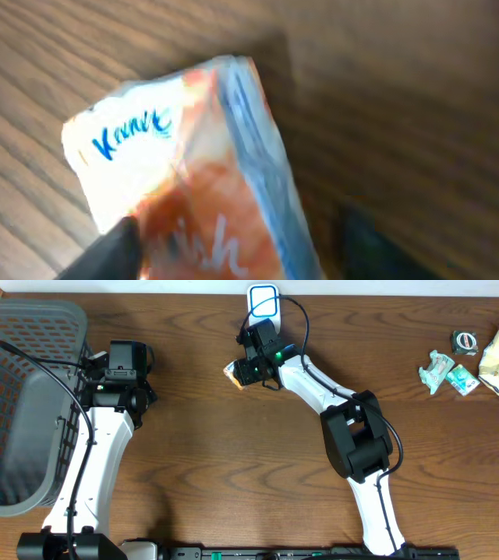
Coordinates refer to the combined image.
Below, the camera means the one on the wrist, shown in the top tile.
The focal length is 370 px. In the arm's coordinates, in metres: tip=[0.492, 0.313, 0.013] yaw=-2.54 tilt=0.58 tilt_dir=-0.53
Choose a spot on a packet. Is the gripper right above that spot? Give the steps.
Packet: pixel (175, 166)
Going straight down, the gripper lands at: (226, 242)
Gap right in the image ≈ -0.007 m
Gap up in the image ≈ 0.021 m
Image right, in the arm's axes = (cos(yaw), sin(yaw)) = (cos(-2.54), sin(-2.54)) = (-0.824, -0.566)
Image up, in the arm's axes = (-sin(yaw), cos(yaw)) = (0.566, -0.824)
Move = gap right × image right + gap up × image up = -0.007 × (-0.824, -0.566) + 0.021 × (0.566, -0.824) = (0.018, -0.013) m
New position = tip + move = (0.492, 0.313) + (0.018, -0.013) = (0.510, 0.300) m
Length of the move = √(0.018² + (-0.013)²) = 0.022 m
Lined up (within 0.02 m)? 0.022 ≥ 0.02, so no
